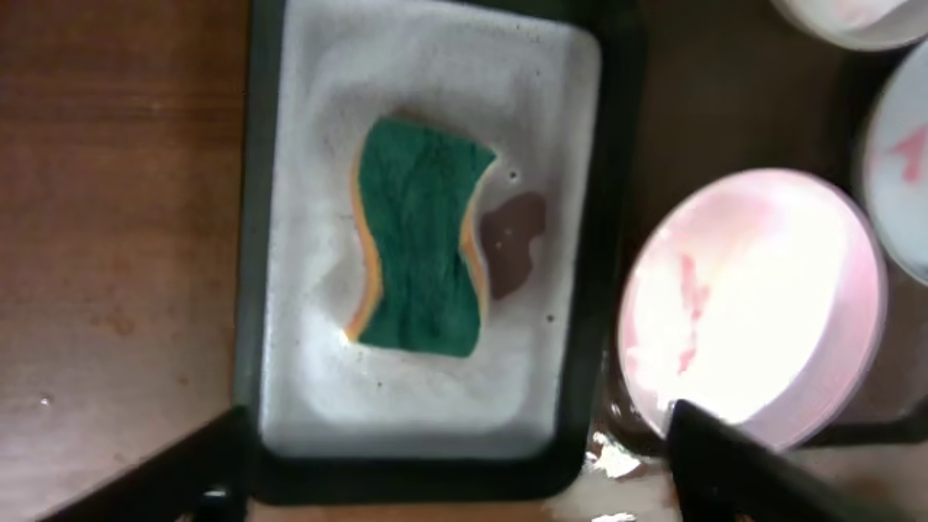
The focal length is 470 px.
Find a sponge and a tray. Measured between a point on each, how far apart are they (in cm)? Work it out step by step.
Sponge: pixel (421, 168), depth ~ 23.1 cm
Tray: pixel (287, 479), depth ~ 25.9 cm
Difference in the image plane ~ 18.3 cm
Depth difference = 25.9 - 23.1 = 2.8 cm
Straight-line distance = sqrt(difference in the image plane**2 + depth difference**2) = sqrt(18.3**2 + 2.8**2) = 18.5 cm
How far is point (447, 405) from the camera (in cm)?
28.0
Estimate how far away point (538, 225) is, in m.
0.276
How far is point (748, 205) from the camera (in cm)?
30.1
